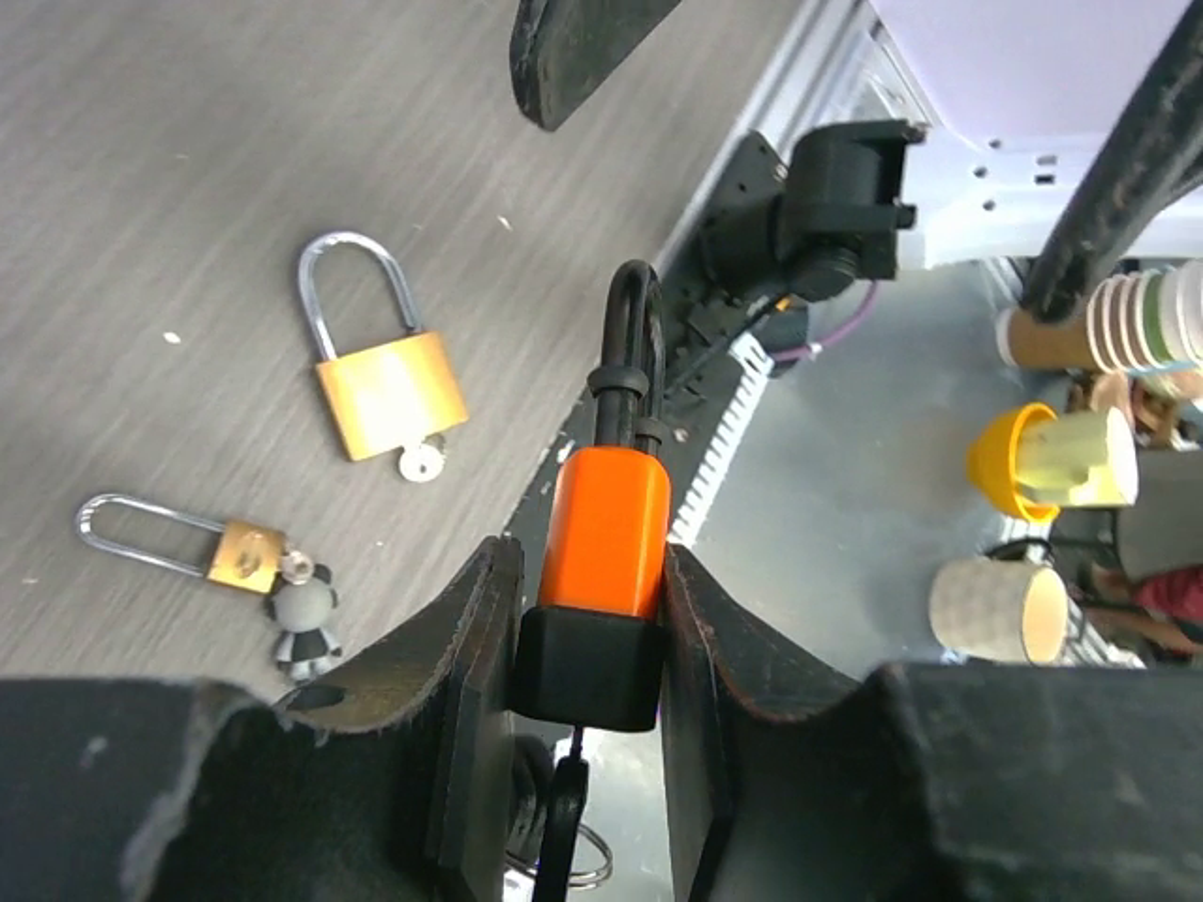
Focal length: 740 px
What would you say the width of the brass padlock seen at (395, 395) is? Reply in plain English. The brass padlock seen at (395, 395) measures 6.2 centimeters across.
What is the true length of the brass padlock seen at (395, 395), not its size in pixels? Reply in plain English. The length of the brass padlock seen at (395, 395) is about 13.2 centimeters.
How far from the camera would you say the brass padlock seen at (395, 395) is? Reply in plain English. Relative to the camera, the brass padlock seen at (395, 395) sits at a depth of 36.7 centimeters.
